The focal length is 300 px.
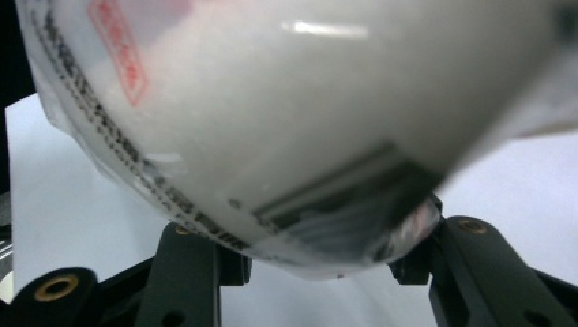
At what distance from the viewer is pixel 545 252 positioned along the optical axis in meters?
0.127

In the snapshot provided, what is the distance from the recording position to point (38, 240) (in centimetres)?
18.6

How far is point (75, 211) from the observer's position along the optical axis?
0.195 meters

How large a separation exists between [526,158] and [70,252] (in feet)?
0.868

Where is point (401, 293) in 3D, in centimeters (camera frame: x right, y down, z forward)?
(4.9, 5.6, 12.7)

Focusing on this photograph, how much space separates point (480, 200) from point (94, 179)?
244 mm

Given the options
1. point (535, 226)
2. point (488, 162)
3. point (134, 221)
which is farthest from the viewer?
point (134, 221)

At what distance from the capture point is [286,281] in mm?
140

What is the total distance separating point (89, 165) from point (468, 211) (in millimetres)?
252

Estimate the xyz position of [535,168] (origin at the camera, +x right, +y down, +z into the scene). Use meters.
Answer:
(0.129, 0.002, 0.153)

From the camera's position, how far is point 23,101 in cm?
29.6

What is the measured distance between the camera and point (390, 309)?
0.407 ft

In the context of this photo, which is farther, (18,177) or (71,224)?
(18,177)

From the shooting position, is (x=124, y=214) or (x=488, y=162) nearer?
(x=488, y=162)

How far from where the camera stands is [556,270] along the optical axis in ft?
0.400

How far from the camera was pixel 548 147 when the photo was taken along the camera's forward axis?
158 millimetres

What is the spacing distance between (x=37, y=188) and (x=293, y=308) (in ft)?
0.698
